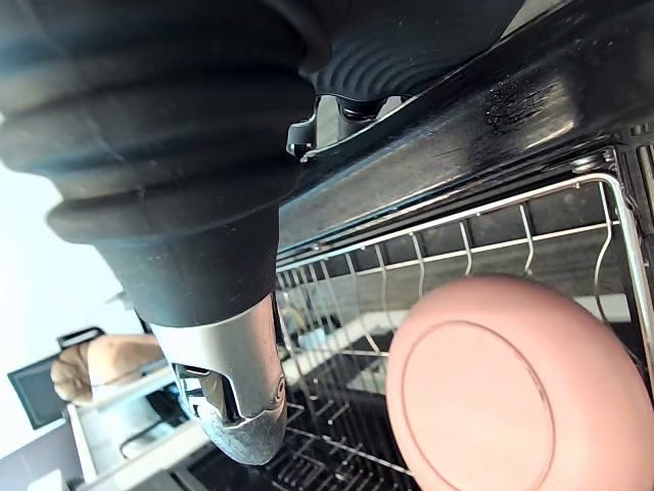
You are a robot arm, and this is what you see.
Which is further off, the spot at pixel (580,123) or the spot at pixel (179,221)?
(a) the spot at pixel (179,221) (b) the spot at pixel (580,123)

b

Please report the distance between the lens and the spot at pixel (641,406).
(a) 0.124 m (b) 0.241 m

a

Please report the distance between the lens and the spot at pixel (635,62).
(a) 0.979 m (b) 0.479 m (c) 0.115 m (d) 0.234 m

c

How far is it from the spot at pixel (145,311) over to the spot at pixel (179,221)?
(a) 0.030 m (b) 0.046 m

a

